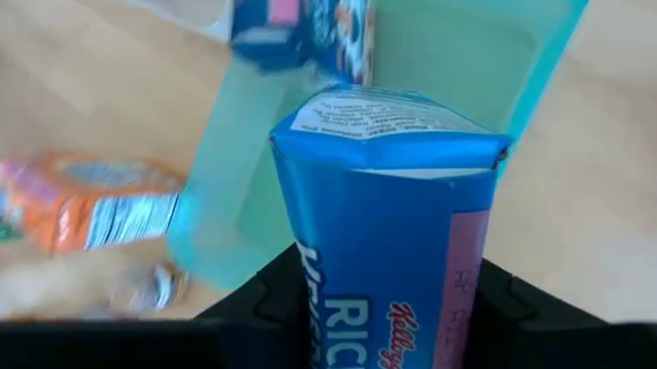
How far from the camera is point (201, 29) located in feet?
1.108

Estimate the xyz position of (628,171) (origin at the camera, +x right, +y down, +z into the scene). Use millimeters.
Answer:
(188, -8, 226)

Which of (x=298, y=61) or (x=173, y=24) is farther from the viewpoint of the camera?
(x=173, y=24)

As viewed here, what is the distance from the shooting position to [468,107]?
259 millimetres

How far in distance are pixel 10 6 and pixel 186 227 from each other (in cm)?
34.2

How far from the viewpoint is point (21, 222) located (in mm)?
237

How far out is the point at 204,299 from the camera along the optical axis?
342mm

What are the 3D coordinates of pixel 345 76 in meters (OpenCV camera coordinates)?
(0.011, -0.067, 0.232)

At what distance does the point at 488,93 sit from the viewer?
0.255 metres

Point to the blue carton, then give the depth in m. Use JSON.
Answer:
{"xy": [382, 240], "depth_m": 0.059}

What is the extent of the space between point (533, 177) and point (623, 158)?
2.07 inches

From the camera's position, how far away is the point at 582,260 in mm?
236

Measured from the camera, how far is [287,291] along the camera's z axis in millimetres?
69

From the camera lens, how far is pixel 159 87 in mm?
357

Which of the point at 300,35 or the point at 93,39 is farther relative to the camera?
the point at 93,39

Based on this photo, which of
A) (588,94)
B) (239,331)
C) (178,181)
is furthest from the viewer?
(178,181)

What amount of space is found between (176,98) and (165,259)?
151 mm

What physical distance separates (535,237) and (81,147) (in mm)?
430
